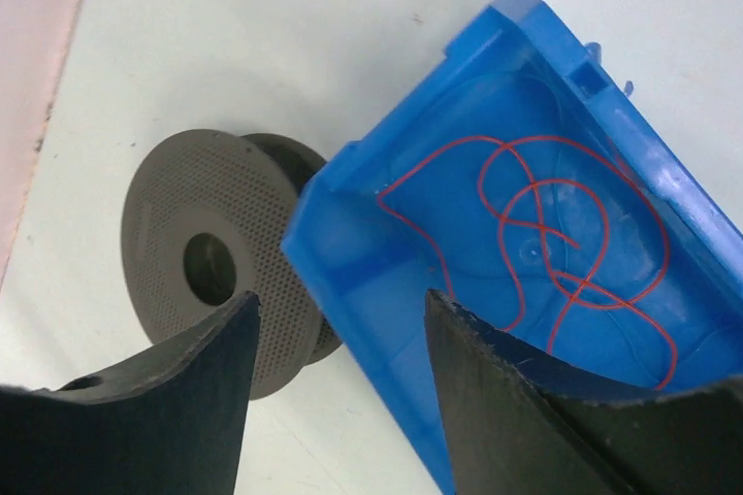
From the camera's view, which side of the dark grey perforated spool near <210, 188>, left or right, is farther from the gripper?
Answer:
left
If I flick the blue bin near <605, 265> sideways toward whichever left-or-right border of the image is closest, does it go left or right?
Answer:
right
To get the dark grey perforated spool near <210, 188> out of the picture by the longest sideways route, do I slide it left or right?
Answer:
right
